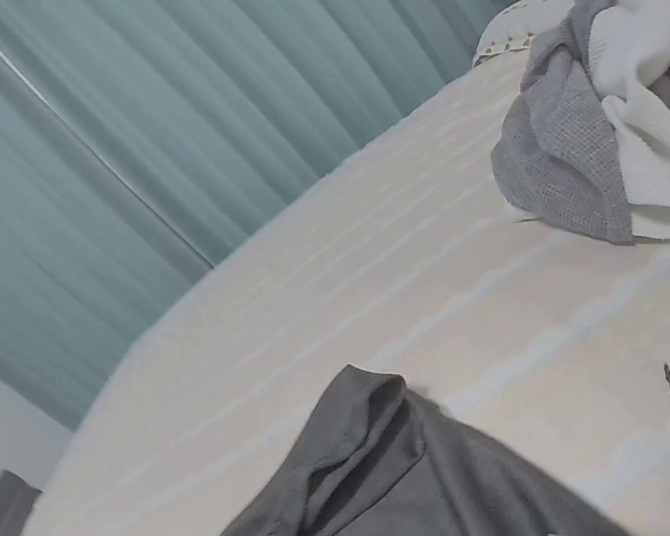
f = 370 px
**From the camera's viewpoint, is the surface at [17, 349] closer in than the surface at [168, 181]?
A. No B. Yes**
A

**distance from the surface at [228, 291] to the surface at [168, 181]?
A. 0.963 m B. 1.516 m**
A

**Give me the range from the camera to the surface at [578, 468].
A. 0.198 m B. 0.116 m**
B

**What distance separates the surface at [598, 60] from the surface at [66, 328]?
A. 4.752 m B. 2.293 m C. 1.106 m**
B

